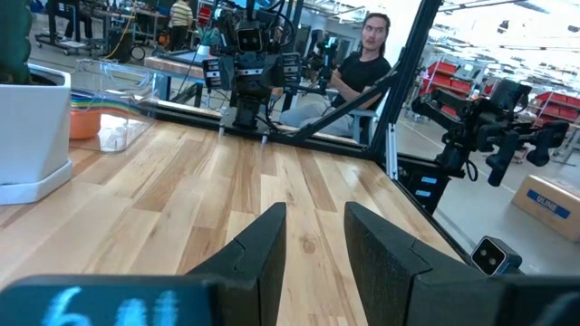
Which direction and how far sideways to align the fingertips with the white pot seen at (34,163) (mm)?
=> 305 mm to the left
How far forward along the approach axis does the white pot seen at (34,163) sit relative to the gripper's fingertips (mm)?
=> 215 mm
